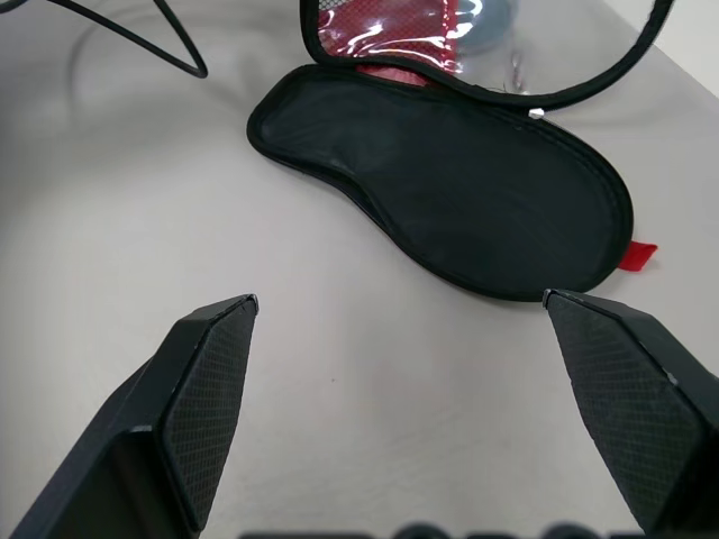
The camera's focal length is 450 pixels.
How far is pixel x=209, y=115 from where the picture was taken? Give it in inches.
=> 11.8
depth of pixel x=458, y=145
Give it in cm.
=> 30.3
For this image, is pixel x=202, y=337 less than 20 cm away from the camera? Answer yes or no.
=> yes
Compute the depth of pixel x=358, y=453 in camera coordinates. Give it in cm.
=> 20.2
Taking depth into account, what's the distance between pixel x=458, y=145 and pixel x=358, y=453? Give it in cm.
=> 20.9
